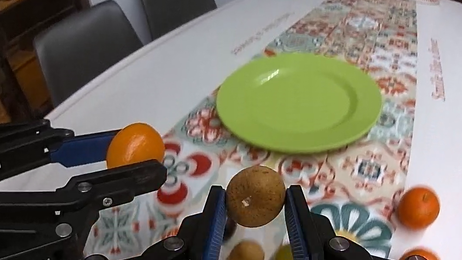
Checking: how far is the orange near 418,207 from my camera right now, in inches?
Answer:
The depth is 7.4 in.
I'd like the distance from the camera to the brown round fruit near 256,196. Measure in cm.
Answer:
10.6 cm or so.
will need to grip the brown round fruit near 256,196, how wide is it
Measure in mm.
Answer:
25 mm
